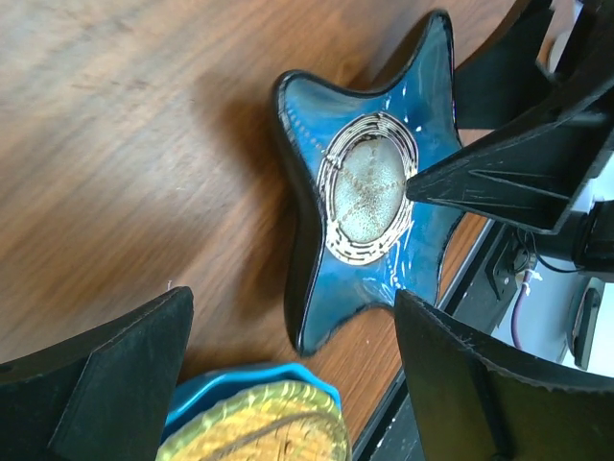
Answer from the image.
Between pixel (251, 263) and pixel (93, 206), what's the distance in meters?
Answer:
0.087 m.
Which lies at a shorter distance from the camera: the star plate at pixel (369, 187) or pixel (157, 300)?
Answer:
Pixel (157, 300).
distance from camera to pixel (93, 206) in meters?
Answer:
0.154 m.
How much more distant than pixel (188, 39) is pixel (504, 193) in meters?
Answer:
0.036 m.
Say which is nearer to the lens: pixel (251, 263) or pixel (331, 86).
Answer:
Pixel (331, 86).
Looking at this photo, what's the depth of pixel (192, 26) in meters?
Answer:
0.166 m.
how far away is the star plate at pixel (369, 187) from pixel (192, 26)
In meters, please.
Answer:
0.138 m.
